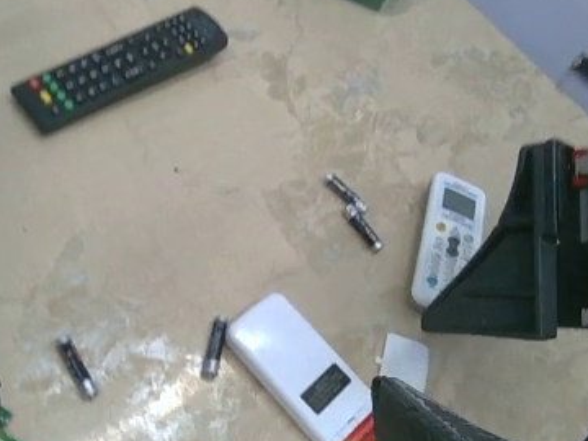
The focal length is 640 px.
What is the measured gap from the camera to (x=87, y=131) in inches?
19.02

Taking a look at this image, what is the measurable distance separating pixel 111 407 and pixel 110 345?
42 mm

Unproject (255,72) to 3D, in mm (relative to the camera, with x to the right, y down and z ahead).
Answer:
(-35, -130, 579)

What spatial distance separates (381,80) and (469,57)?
122 mm

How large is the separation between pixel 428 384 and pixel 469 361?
0.142 ft

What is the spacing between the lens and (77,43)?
52.7 centimetres

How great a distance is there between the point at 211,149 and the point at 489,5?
0.43 metres

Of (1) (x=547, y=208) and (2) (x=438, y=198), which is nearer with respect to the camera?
(1) (x=547, y=208)

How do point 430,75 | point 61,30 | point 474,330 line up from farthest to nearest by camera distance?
point 430,75
point 61,30
point 474,330

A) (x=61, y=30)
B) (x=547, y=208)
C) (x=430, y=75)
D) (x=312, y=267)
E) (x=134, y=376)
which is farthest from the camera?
(x=430, y=75)

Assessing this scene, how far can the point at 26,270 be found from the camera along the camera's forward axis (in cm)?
40.7

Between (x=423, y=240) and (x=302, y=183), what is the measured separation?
106 millimetres

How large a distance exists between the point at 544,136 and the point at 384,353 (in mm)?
324

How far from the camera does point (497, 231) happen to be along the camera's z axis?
35.5 centimetres

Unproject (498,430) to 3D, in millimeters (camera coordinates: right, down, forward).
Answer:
(149, 154, 471)

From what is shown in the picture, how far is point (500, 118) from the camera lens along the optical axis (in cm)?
66.2

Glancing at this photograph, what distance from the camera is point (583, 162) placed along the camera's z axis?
1.139 feet

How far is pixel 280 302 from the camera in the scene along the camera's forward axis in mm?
441

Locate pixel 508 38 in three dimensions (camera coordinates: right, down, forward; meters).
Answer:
(0.241, -0.205, 0.776)

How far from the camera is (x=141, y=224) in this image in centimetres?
45.7

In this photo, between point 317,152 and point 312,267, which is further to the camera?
point 317,152

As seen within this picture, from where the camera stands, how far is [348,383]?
0.43 m

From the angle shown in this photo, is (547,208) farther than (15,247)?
No
